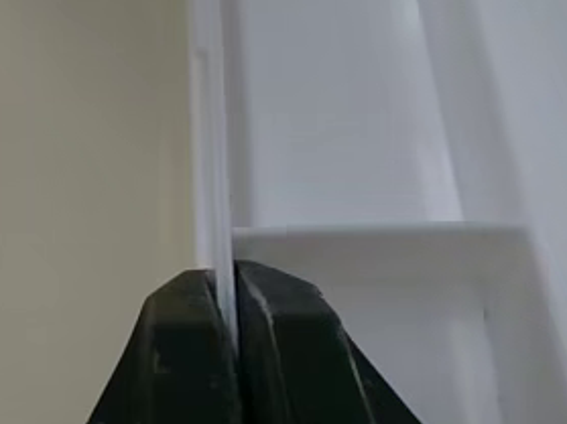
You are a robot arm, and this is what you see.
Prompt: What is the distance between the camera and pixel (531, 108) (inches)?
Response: About 5.4 inches

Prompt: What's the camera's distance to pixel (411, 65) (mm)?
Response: About 139 millimetres

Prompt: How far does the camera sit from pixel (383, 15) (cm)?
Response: About 14.3 centimetres

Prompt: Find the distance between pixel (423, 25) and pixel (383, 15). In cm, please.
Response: About 0.7 centimetres

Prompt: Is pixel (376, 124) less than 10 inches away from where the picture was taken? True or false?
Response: True

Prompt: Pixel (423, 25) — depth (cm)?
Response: About 14.3 centimetres

